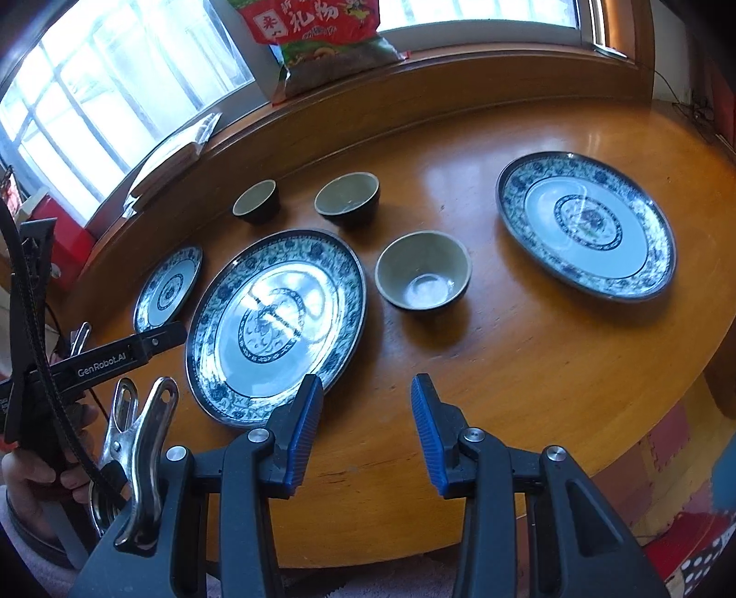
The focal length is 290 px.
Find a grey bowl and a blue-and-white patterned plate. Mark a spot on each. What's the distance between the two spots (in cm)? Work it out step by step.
Grey bowl: pixel (422, 273), depth: about 17.9 cm
Blue-and-white patterned plate: pixel (282, 314), depth: about 20.7 cm
Difference in the image plane: about 10.3 cm
Depth difference = 20.7 - 17.9 = 2.8 cm
Total distance = sqrt(difference in the image plane^2 + depth difference^2) = sqrt(10.3^2 + 2.8^2) = 10.7 cm
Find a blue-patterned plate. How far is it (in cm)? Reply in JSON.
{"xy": [167, 287], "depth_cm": 29.5}
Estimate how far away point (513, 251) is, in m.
0.181
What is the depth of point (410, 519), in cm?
12.3
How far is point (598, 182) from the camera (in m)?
0.173
